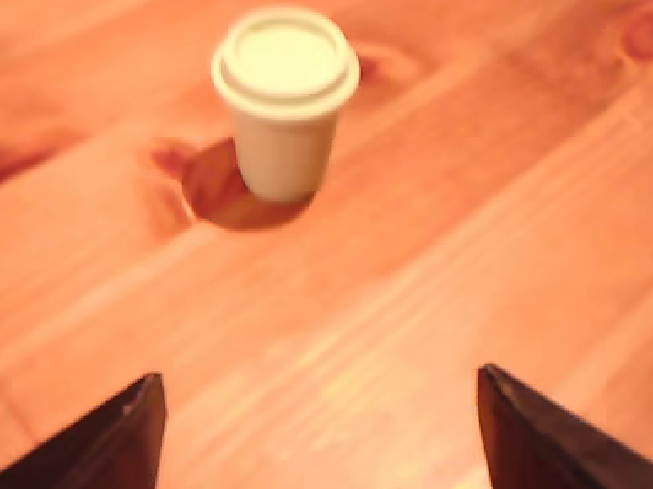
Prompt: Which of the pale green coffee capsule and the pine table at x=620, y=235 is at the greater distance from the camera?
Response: pine table

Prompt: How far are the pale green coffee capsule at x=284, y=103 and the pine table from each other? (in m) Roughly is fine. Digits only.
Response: 0.10

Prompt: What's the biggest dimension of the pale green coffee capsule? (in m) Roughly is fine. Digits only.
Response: 0.05

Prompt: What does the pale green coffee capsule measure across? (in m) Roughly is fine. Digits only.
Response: 0.03

